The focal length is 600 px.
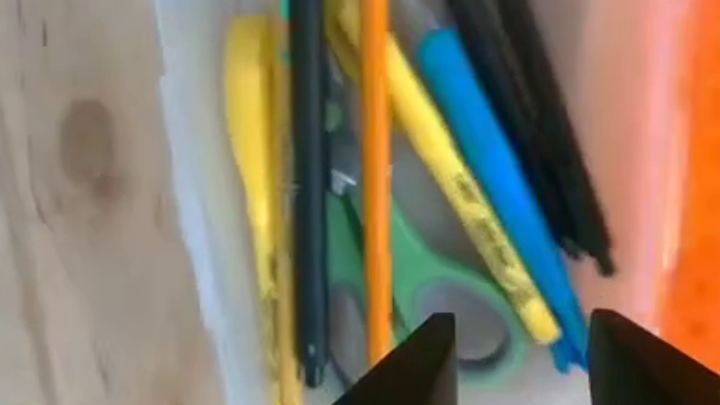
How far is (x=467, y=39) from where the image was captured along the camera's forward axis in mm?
168

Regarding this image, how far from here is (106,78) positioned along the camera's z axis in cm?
19.2

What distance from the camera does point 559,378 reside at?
20.2 cm

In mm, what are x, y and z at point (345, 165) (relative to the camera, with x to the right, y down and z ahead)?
(-4, -11, 184)

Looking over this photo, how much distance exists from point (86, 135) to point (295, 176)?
0.221 ft

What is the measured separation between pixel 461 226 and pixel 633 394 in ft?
0.388

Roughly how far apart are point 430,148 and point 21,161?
126 millimetres

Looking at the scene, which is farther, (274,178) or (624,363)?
(274,178)

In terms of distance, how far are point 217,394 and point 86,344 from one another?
0.047 meters

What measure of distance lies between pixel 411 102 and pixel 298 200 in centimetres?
4.4

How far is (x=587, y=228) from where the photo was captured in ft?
0.587

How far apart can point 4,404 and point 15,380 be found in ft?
0.037

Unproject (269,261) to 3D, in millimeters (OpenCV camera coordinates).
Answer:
(-27, 18, 189)

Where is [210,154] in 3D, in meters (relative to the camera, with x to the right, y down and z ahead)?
(-0.045, -0.015, 0.196)

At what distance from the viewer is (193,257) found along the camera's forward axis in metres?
0.208

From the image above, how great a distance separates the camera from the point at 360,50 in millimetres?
168

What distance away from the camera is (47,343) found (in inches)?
8.71

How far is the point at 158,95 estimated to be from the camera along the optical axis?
7.57 inches

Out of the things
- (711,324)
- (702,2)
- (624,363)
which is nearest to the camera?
(624,363)

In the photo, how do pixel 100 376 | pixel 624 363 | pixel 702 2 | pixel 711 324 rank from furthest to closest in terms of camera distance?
pixel 100 376
pixel 711 324
pixel 702 2
pixel 624 363

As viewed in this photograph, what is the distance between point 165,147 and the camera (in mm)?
197

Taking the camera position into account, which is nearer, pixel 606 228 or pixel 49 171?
pixel 606 228

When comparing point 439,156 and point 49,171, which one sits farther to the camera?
point 49,171
